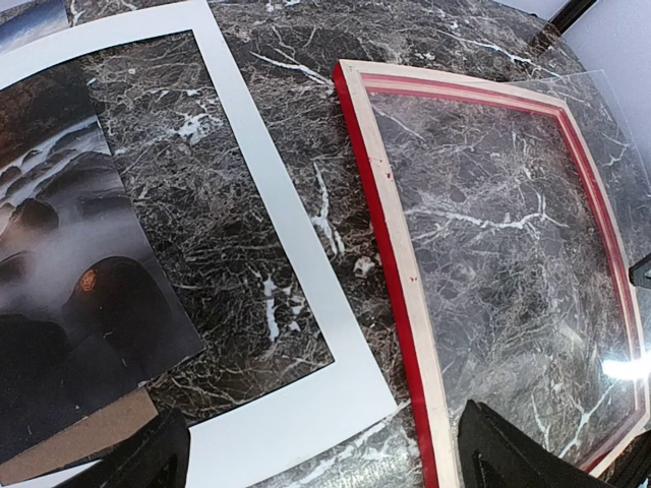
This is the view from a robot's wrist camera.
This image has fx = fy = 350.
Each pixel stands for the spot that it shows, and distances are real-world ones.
Euclidean distance point (201, 463) to point (573, 226)	41.1 cm.
point (201, 463) depth estimate	17.5 cm.
point (573, 226) compared to point (37, 84), nearer	Point (37, 84).
point (199, 352) z-depth	19.5 cm.
farther from lens, point (375, 227) or point (405, 104)	Point (405, 104).
measured distance point (375, 227) to point (527, 114)	28.3 cm.
estimated 3D distance, point (405, 104) to point (199, 352)	26.5 cm.
point (527, 114) range from camera	35.2 cm.
